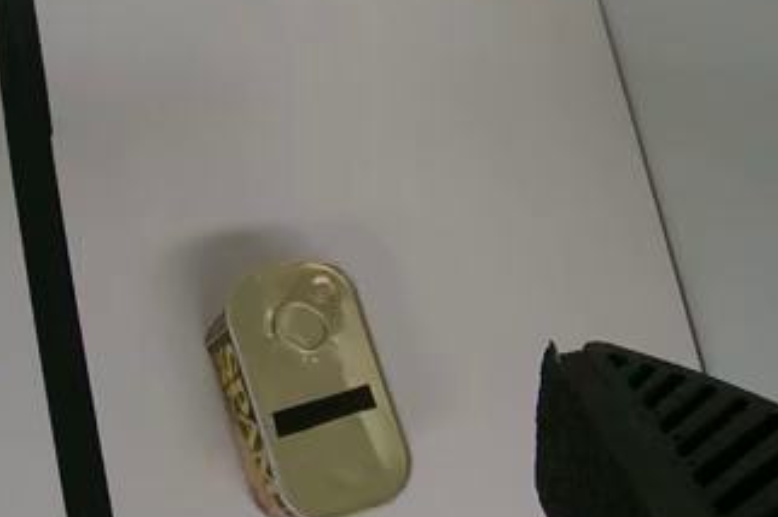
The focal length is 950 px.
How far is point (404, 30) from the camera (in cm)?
47.6
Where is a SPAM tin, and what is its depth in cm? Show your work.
Position in the image: (310, 409)
Endpoints: (264, 272), (344, 516)
Size in pixels = sqrt((344 - 264)^2 + (516 - 272)^2) = 257 px
Actual size ≈ 9.8 cm
Distance = focal length * actual size / size in pixels = 950 * 9.8 / 257 = 36.2 cm
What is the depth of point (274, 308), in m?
0.372
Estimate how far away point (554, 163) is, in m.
0.483
